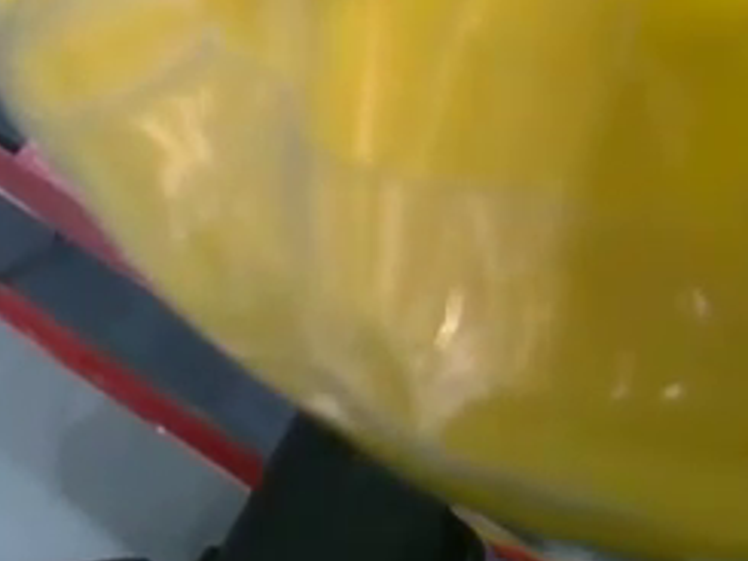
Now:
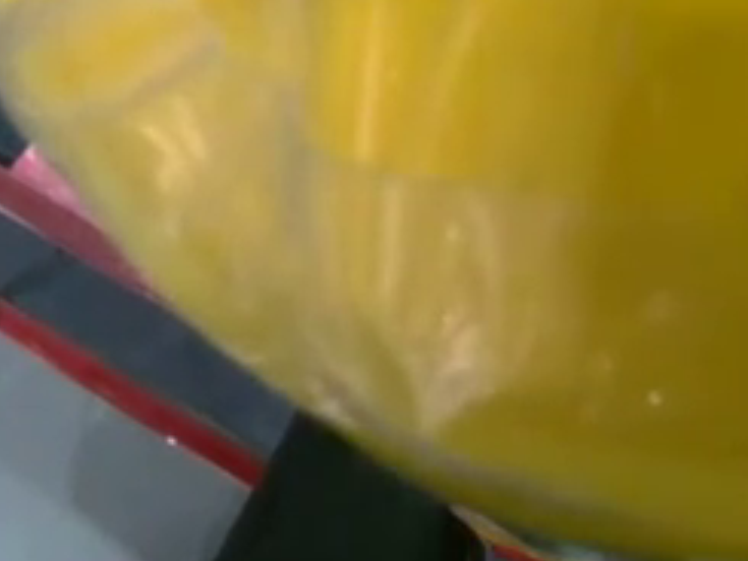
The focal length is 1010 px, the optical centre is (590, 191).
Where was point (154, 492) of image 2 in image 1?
[144, 482]
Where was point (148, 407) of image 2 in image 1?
[141, 396]
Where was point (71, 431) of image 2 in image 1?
[64, 418]
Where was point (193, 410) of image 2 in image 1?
[187, 401]
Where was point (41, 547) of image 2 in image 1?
[29, 532]
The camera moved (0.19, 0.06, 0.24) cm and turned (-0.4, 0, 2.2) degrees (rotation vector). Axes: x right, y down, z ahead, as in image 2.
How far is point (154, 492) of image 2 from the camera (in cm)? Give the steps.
In image 1: (144, 482)
Lens distortion: small
With the camera's turn undone = (144, 482) rotated by (0.4, 0, -2.2) degrees = (156, 491)
Shift in x = 156 - 154 = 2 px, too small to triangulate
Estimated depth: about 109.2 cm
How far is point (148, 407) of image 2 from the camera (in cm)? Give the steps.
In image 1: (141, 396)
Lens distortion: small
With the camera's turn undone = (141, 396) rotated by (0.4, 0, -2.2) degrees = (150, 406)
Shift in x = 150 - 148 = 2 px, too small to triangulate
Estimated depth: about 107.9 cm
